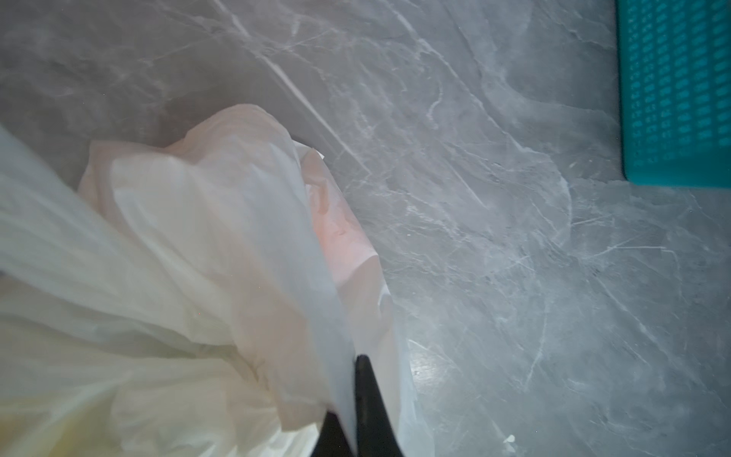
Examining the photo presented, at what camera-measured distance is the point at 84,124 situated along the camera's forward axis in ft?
0.62

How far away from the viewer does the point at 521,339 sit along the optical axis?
27.3cm

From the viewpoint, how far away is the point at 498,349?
26.6 cm

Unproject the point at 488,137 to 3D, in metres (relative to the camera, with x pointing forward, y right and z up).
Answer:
(0.271, 0.139, 0.085)

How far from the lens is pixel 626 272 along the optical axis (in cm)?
31.0

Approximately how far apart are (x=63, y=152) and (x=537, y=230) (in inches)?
16.84

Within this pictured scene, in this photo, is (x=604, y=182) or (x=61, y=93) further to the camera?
(x=604, y=182)

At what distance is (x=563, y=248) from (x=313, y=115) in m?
0.30

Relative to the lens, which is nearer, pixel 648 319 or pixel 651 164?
pixel 651 164

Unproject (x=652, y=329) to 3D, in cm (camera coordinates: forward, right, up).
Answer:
(31.7, 36.6, -12.2)

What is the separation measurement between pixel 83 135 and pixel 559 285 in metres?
0.46

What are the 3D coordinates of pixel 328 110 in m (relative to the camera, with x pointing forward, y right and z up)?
(0.232, -0.026, 0.096)

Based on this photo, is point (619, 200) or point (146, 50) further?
point (619, 200)

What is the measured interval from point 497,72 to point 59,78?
1.260 feet

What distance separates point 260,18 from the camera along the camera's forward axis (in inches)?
8.71

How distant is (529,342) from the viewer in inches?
10.82

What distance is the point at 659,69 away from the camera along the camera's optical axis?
27.2cm

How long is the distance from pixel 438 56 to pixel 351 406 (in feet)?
0.96

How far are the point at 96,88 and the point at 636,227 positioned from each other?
0.56 meters

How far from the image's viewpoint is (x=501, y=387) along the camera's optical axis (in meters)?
0.27

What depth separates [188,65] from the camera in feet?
0.68

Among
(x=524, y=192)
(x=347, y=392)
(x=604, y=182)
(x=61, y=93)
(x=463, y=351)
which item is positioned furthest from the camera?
(x=604, y=182)

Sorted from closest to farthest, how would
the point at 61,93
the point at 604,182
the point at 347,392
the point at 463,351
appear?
the point at 347,392 → the point at 61,93 → the point at 463,351 → the point at 604,182
